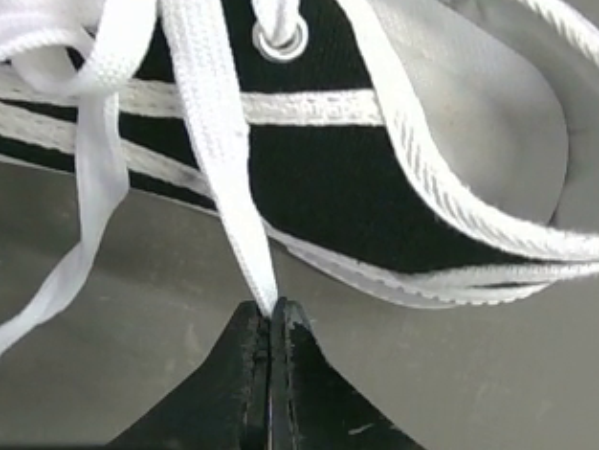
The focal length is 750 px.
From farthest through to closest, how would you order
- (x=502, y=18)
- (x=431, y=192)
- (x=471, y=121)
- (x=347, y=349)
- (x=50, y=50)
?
(x=347, y=349)
(x=471, y=121)
(x=502, y=18)
(x=431, y=192)
(x=50, y=50)

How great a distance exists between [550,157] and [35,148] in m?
0.130

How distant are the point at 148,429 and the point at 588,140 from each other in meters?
0.144

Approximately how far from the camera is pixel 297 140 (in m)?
0.126

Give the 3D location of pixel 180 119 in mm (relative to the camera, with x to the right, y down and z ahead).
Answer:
(-20, -18, 126)

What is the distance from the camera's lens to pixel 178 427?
0.085 meters

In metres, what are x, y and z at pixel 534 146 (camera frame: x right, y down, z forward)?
(0.061, -0.020, 0.196)

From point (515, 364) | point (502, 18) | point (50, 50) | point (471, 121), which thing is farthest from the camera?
point (515, 364)

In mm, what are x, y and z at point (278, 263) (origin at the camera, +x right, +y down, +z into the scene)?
(-6, 10, 206)

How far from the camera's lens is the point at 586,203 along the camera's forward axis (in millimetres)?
185

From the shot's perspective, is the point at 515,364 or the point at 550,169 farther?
the point at 515,364

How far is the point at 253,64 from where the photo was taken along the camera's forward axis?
11.8cm

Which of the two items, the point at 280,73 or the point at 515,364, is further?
the point at 515,364

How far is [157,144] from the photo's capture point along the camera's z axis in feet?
0.423

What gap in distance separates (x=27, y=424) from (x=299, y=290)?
79mm

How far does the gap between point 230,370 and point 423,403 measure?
0.139m

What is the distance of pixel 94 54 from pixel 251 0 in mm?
26

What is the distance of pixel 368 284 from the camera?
0.619 feet

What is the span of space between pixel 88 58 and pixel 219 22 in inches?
0.78

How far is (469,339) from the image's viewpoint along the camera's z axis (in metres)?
0.239

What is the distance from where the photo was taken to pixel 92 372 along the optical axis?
184mm

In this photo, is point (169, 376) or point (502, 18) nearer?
point (502, 18)

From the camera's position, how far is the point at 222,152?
0.118 m
